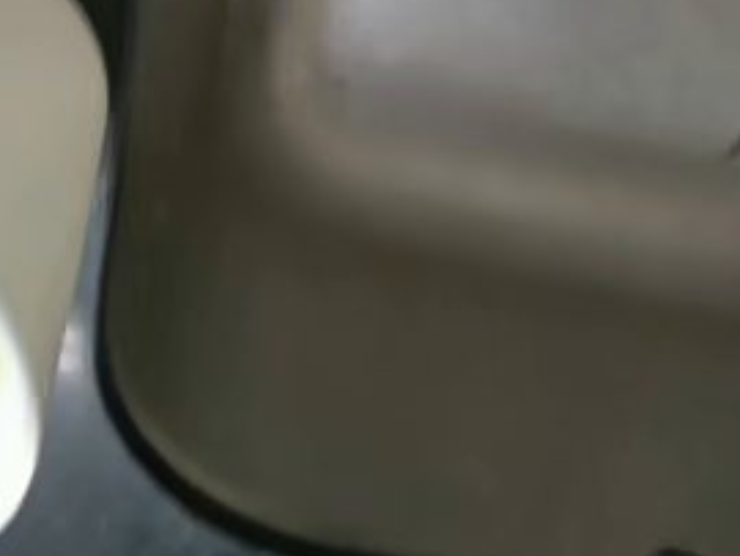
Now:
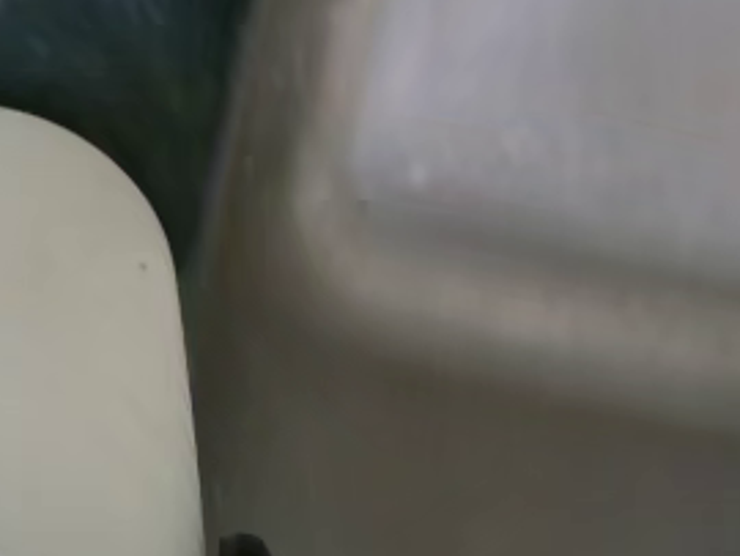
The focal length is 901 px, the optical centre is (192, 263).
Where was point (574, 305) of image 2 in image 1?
[547, 182]
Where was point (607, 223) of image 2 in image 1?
[577, 100]
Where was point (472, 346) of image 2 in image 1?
[449, 223]
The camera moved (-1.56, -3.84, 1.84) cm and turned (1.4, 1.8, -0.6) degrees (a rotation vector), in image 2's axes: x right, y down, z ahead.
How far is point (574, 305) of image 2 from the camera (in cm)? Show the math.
Match in image 1: (547, 182)
Lens distortion: small
Without the rotation = (547, 182) rotated by (-1.4, -1.8, 0.6) degrees = (515, 208)
Disparity in y = 208 - 305 = -97 px
Pixels from centre = 208 - 263 = -55 px
Depth = (focal length · move down - pixels from centre · move ahead) / disparity = (901 · (-3.84) - (-55) · 1.84) / (-97) = (-3459.84 - (-101.2)) / (-97) = -3358.64 / (-97) = 34.6 cm
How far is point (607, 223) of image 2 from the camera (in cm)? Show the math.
Match in image 1: (577, 100)
Lens distortion: small
Without the rotation = (577, 100) rotated by (-1.4, -1.8, 0.6) degrees = (544, 128)
Disparity in y = 128 - 223 = -95 px
Pixels from centre = 128 - 263 = -135 px
Depth = (focal length · move down - pixels from centre · move ahead) / disparity = (901 · (-3.84) - (-135) · 1.84) / (-95) = (-3459.84 - (-248.4)) / (-95) = -3211.44 / (-95) = 33.8 cm
